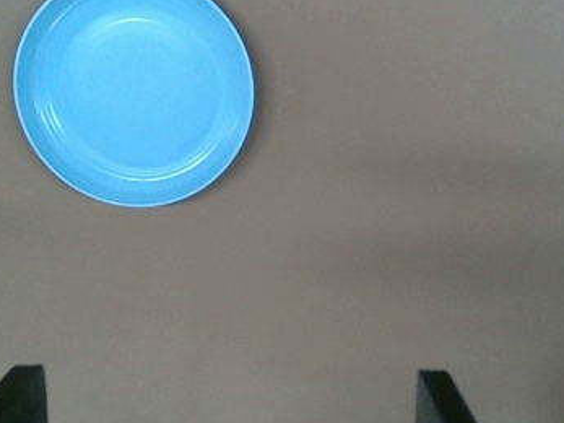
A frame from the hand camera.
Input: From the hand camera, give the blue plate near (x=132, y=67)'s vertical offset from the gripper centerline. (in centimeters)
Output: Roughly 9.1 centimetres up.
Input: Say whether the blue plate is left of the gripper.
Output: yes
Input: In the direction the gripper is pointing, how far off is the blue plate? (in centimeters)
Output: 38.5 centimetres or so.
